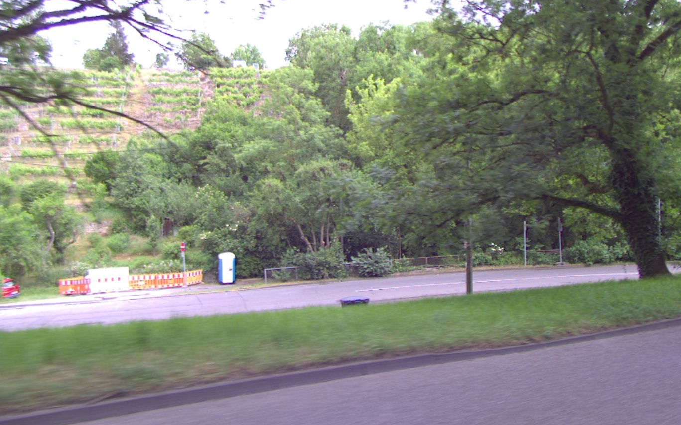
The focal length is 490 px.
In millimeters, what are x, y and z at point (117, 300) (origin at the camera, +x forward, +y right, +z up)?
(26135, -12172, -4604)

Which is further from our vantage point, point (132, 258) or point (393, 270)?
point (132, 258)

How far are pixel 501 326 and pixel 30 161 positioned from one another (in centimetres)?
6262

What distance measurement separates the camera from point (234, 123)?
5984 centimetres

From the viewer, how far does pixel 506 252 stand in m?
32.9

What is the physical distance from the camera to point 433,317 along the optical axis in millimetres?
6718

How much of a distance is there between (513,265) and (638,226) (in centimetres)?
1772

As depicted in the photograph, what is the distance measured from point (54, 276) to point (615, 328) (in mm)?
36684

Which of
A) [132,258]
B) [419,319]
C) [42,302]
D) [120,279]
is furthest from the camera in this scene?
[132,258]

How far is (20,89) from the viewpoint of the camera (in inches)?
288

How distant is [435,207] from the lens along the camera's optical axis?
13.2 m

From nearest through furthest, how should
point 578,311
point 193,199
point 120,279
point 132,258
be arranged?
point 578,311 < point 120,279 < point 132,258 < point 193,199

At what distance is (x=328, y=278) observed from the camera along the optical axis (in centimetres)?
2974

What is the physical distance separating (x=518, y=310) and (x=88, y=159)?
5487 cm

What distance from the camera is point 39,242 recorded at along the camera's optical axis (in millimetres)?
35613

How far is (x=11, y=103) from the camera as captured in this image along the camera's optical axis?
734 cm

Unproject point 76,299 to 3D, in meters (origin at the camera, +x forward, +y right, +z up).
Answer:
(27.00, -14.87, -4.74)

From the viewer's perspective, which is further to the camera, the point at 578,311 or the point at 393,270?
the point at 393,270

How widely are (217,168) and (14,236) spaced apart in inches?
923

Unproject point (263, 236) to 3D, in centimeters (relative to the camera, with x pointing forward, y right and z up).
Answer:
(3829, -609, -180)

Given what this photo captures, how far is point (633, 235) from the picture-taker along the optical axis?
46.3 ft

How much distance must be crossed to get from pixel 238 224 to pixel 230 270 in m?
3.72

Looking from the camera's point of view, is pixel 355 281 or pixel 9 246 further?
pixel 9 246
